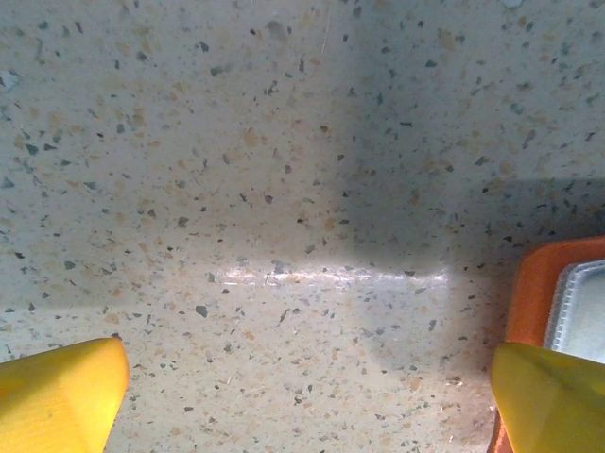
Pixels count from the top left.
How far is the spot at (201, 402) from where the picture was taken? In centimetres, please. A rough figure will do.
Looks like 12 centimetres.

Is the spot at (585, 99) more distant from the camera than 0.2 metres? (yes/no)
No

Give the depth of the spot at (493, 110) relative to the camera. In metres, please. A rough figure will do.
0.10 metres.

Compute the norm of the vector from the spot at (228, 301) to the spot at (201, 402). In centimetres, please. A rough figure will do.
About 4 centimetres, straight-line.

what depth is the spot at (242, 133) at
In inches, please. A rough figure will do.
About 4 inches.

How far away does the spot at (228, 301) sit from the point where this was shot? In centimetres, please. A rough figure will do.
Close to 11 centimetres.

